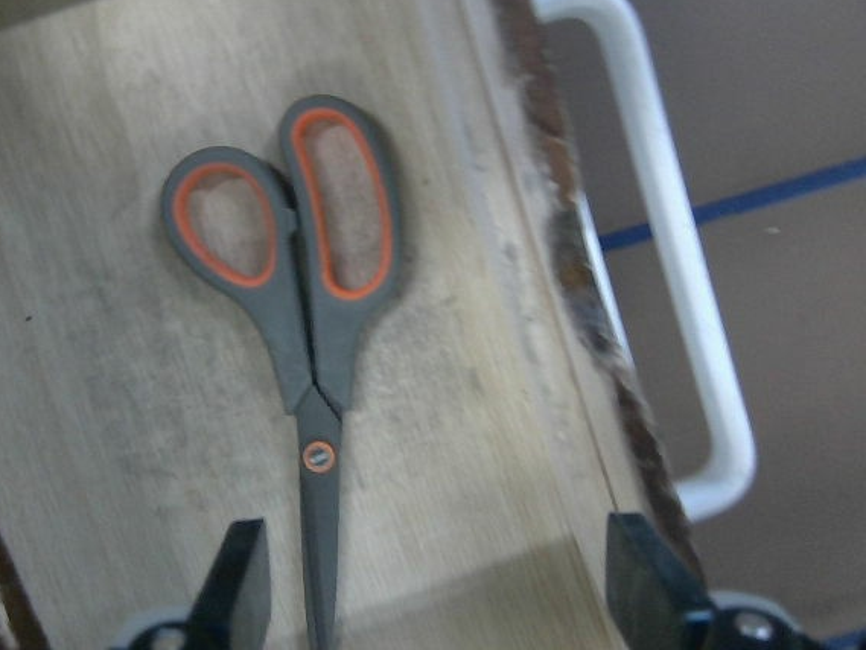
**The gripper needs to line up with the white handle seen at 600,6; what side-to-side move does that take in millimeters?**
Approximately 48 mm to the right.

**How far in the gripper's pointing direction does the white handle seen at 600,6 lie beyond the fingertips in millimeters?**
50 mm forward.

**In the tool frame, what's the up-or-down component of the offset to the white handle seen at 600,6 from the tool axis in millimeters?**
Estimate: 131 mm up.

